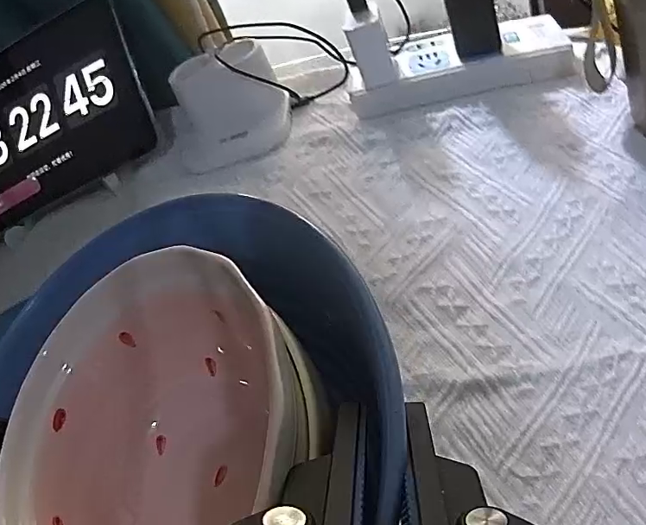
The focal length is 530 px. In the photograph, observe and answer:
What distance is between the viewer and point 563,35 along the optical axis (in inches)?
14.54

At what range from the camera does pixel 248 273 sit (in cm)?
16.0

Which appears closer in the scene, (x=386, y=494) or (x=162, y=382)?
(x=386, y=494)

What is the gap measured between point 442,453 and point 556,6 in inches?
18.60

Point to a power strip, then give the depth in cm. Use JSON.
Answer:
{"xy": [466, 72], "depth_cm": 38.4}

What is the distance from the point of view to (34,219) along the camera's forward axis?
1.637 ft

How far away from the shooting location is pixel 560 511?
0.183 m

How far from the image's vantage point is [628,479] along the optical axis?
179mm

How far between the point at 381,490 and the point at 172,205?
0.120 m

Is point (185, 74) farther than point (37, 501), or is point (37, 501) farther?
point (185, 74)

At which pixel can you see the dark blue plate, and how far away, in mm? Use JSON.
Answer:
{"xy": [310, 281], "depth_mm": 140}

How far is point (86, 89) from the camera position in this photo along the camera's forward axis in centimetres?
46.0

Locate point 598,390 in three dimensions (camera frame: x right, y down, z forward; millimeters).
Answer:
(122, 58, 211)

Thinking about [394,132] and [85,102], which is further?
[85,102]

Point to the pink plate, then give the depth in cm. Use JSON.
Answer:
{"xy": [145, 403], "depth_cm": 17.7}

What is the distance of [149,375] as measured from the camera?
176 millimetres

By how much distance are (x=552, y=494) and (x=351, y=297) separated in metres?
0.139

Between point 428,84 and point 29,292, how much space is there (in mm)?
380

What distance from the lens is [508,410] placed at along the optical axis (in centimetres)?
22.3

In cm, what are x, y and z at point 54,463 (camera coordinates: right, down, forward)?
(-9.4, 6.8, 15.7)
